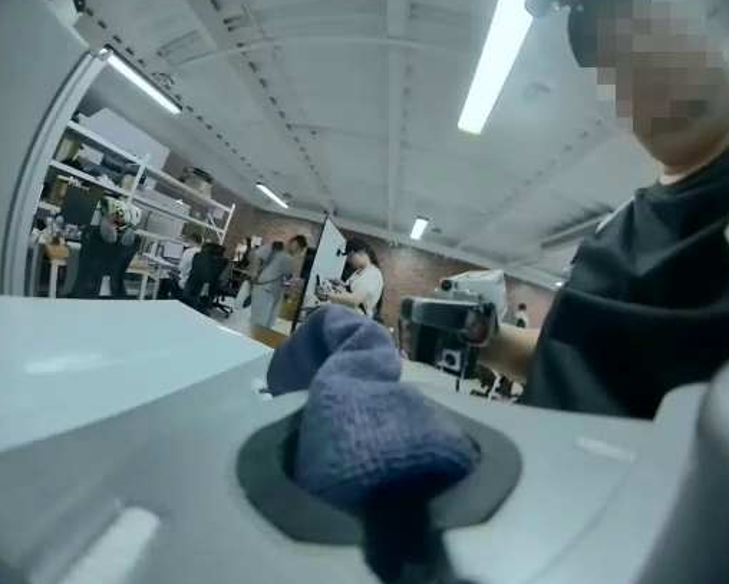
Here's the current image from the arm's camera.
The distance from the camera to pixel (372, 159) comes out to 8 ft.
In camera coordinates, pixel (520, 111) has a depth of 4 ft.
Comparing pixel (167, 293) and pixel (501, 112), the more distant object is pixel (167, 293).
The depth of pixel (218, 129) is 8 ft.
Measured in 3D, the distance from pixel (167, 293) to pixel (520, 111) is 13 ft.
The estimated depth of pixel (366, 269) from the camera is 5 ft.
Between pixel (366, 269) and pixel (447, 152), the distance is 5 ft.
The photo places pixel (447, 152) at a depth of 6 ft.
